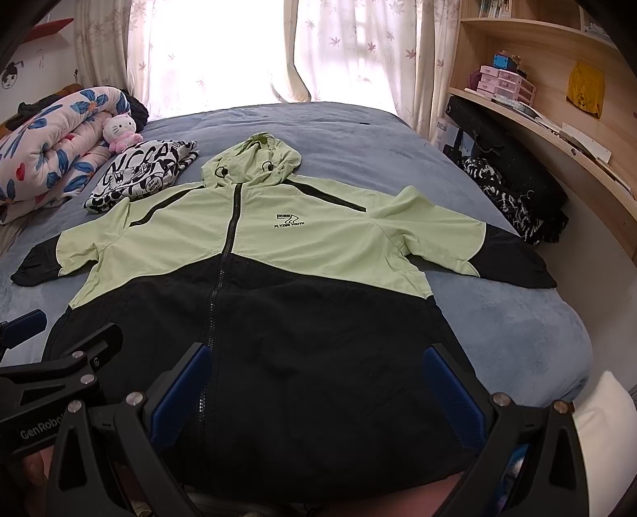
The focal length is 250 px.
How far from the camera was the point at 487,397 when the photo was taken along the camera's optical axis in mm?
62

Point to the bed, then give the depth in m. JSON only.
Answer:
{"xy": [521, 316], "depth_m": 0.277}

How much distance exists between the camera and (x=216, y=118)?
0.97 m

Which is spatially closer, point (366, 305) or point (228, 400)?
point (228, 400)

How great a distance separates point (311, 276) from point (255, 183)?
28.3 centimetres

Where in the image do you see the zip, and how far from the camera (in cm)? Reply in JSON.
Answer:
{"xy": [222, 277], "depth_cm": 33.0}

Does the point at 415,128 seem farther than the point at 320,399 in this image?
Yes

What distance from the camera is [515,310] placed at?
29.0 centimetres

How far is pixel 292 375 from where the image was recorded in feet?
0.74

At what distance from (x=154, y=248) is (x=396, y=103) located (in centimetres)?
137.6

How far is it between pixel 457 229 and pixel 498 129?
30.97 inches

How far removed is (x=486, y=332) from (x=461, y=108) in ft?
3.76

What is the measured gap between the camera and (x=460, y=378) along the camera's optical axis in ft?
0.24

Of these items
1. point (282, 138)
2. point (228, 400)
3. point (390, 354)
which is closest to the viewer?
point (228, 400)

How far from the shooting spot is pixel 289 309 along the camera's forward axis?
0.961 ft

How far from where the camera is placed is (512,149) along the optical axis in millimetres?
700

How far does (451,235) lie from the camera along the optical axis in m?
0.43

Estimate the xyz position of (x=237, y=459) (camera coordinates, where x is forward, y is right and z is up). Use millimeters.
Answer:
(159, -71, -175)

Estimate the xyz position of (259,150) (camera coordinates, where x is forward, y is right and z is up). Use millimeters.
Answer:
(645, -165, 306)
